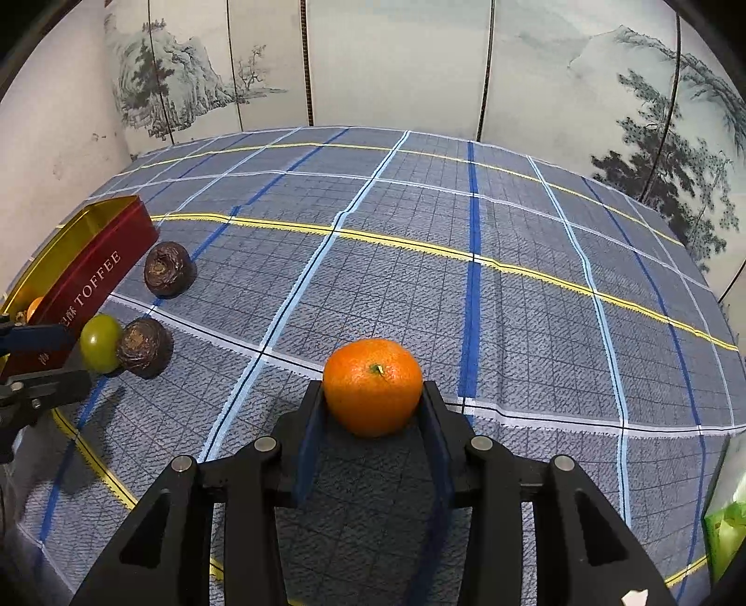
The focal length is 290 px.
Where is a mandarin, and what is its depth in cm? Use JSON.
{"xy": [371, 382], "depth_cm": 9.9}
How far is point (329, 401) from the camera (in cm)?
10.5
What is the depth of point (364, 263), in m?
0.185
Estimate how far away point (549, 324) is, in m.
0.152
